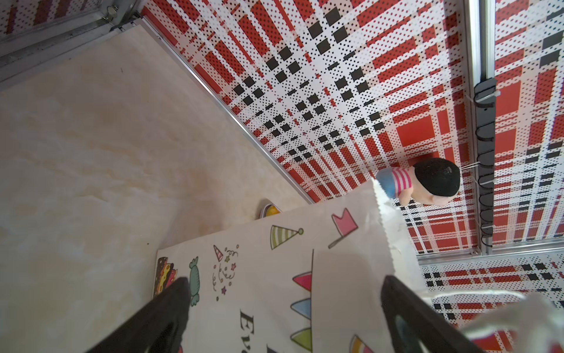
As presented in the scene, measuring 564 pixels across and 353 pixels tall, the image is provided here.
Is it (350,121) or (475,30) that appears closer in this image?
(475,30)

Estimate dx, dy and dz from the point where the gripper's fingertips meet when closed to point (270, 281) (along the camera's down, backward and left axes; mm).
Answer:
(20, -43, 10)

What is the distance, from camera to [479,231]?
2.196 ft

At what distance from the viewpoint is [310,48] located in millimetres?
382

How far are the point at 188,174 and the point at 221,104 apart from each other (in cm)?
20.3

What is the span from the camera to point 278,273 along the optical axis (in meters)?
0.14

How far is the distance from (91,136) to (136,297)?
182mm

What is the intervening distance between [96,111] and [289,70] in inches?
12.85

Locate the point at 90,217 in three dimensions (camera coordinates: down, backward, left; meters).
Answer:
(0.043, -0.212, 0.208)

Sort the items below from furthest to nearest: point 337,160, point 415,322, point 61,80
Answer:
point 337,160 → point 61,80 → point 415,322

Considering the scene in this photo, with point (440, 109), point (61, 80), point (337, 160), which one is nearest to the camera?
point (61, 80)

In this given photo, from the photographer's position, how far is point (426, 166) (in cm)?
46.8

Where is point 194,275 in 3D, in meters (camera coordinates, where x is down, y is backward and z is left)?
(0.093, -0.193, 0.088)

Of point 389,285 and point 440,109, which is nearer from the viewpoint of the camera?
point 389,285

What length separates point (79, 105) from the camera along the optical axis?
23.5 cm

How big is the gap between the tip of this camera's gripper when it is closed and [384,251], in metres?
0.05

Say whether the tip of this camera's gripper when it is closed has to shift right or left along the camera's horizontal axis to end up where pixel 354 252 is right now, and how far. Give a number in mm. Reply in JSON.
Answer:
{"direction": "right", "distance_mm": 39}

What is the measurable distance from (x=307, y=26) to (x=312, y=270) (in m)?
0.38

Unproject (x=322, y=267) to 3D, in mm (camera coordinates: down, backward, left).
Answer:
(53, -120, -23)

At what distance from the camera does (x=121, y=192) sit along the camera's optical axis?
0.792 feet

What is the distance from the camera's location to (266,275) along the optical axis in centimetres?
14.3

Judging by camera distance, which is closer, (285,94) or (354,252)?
(354,252)

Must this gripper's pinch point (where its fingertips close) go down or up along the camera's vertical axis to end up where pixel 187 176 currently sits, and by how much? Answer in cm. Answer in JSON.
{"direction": "up", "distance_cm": 4.8}

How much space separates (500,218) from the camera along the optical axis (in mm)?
651

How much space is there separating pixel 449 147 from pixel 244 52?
1.736 ft

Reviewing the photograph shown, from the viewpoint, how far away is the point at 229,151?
1.380 ft

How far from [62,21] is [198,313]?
0.42 m
